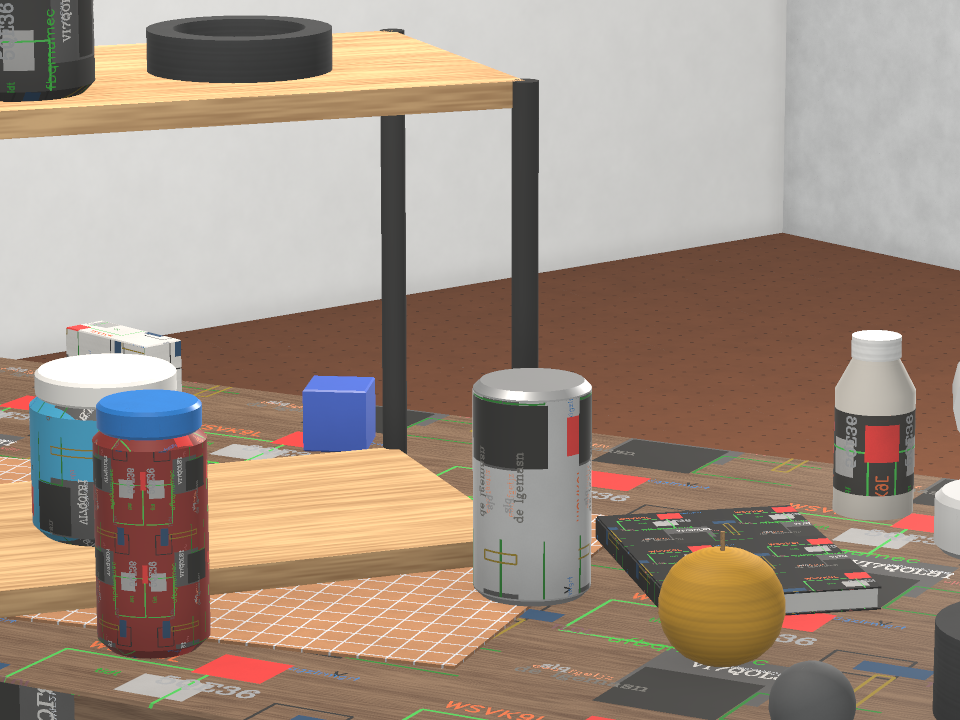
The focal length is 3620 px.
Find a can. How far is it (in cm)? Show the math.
Pixel: (532, 486)
Edge pixels: (532, 368), (532, 605)
Size in pixels = 605 - 368 = 237 px
Actual size ~ 13.2 cm
Distance = focal length * actual size / size in pixels = 3620 * 13.2 / 237 = 201.6 cm
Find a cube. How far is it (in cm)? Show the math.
Pixel: (338, 413)
Edge pixels: (339, 376), (339, 451)
Size in pixels = 451 - 376 = 75 px
Actual size ~ 5.0 cm
Distance = focal length * actual size / size in pixels = 3620 * 5.0 / 75 = 241.3 cm
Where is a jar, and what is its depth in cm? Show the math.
Pixel: (151, 524)
Edge pixels: (148, 390), (155, 658)
Size in pixels = sqrt((155 - 148)**2 + (658 - 390)**2) = 268 px
Actual size ~ 14.1 cm
Distance = focal length * actual size / size in pixels = 3620 * 14.1 / 268 = 190.5 cm
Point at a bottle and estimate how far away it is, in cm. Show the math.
Pixel: (874, 431)
Edge pixels: (872, 519), (876, 330)
Size in pixels = sqrt((876 - 872)**2 + (519 - 330)**2) = 189 px
Actual size ~ 11.4 cm
Distance = focal length * actual size / size in pixels = 3620 * 11.4 / 189 = 218.3 cm
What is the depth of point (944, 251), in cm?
596.7
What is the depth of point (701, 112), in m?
6.096
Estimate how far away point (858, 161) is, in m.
6.095
